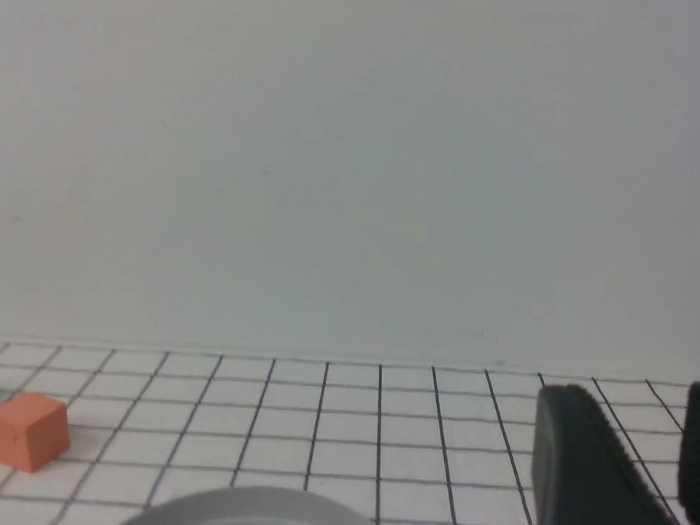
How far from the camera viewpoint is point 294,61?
537 millimetres

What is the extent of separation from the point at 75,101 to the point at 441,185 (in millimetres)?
310

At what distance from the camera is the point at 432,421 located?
519 millimetres

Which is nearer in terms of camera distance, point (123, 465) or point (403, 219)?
point (123, 465)

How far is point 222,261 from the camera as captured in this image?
23.44 inches

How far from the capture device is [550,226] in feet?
1.868

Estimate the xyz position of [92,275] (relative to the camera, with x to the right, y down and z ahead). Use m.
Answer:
(-0.231, 0.012, 0.605)

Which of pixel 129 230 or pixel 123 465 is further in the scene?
pixel 129 230

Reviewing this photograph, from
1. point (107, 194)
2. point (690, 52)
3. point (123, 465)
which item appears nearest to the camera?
point (123, 465)

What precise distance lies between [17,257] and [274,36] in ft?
0.992

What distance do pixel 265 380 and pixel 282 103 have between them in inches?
9.21

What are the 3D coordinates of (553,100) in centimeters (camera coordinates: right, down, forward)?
(16.5, -13.2, 53.5)

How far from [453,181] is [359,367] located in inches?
7.34

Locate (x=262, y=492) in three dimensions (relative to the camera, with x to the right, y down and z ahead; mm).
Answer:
(-53, 141, 405)

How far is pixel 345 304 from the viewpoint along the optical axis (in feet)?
1.978

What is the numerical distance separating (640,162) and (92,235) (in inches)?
18.69

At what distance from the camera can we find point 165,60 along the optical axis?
0.542 meters

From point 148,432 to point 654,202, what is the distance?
44.9 centimetres

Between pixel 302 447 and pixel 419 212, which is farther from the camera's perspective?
pixel 419 212

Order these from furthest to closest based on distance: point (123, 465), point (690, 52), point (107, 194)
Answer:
point (107, 194) → point (690, 52) → point (123, 465)

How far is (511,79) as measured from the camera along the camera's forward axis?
1.745 ft

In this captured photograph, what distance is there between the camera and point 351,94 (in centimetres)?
54.3

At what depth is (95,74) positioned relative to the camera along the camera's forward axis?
0.548m
